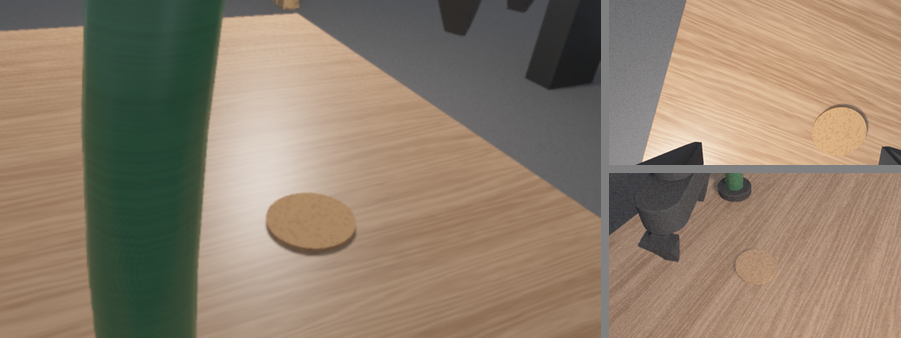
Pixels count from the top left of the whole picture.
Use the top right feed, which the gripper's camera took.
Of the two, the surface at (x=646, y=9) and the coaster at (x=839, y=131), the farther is the surface at (x=646, y=9).
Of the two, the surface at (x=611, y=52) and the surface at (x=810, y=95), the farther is the surface at (x=611, y=52).
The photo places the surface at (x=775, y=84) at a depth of 0.314 m.
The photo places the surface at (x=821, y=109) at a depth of 0.315 m.
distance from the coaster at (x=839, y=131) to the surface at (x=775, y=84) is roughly 0.132 m
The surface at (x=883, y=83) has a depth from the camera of 0.295 m.
